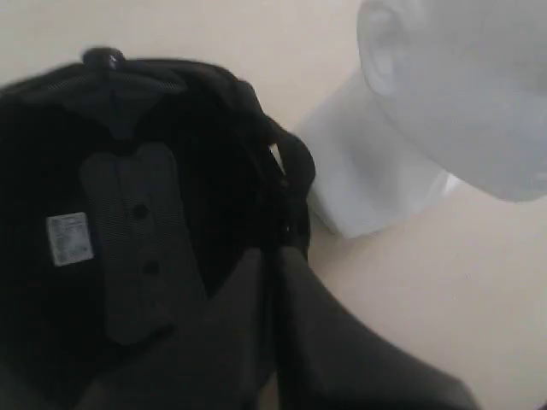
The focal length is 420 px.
Let me know the depth of the surface at x=339, y=73. Report lengths in inches. Format: JSON
=> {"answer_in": 19.6}
Camera distance of the surface at x=440, y=229? Report lengths in inches. Format: JSON
=> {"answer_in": 16.5}
Work out how far the surface at x=321, y=49 is from the camera's viewpoint. Report lengths in inches. Format: JSON
=> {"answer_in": 20.2}
How far from the camera would you say the surface at x=443, y=188 is? Report lengths in inches. Format: JSON
=> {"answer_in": 14.9}
What is the distance between the camera and the surface at x=319, y=198? Report lengths in inches. Format: JSON
=> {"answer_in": 15.0}
Would you say the surface at x=514, y=393 lies more than 20 in from where the camera is? Format: JSON
=> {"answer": false}
What is the true 3D distance from the surface at x=514, y=393 to the surface at x=321, y=49? Report lengths in inches. Format: JSON
=> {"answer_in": 15.9}
